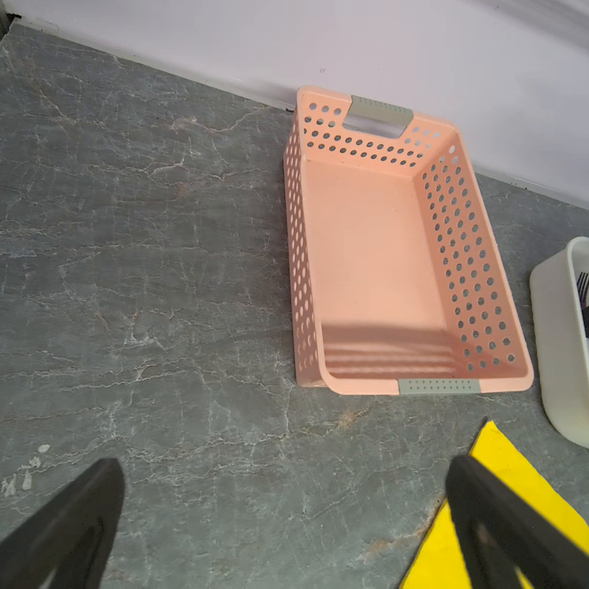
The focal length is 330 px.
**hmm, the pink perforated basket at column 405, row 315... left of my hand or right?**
right

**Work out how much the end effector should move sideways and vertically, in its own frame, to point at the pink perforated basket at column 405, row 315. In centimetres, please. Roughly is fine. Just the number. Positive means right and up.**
(15, -11)

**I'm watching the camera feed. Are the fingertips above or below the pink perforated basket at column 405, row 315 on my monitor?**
below

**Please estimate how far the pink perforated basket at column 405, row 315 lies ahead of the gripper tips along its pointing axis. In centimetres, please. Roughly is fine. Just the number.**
26

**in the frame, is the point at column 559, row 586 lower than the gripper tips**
yes

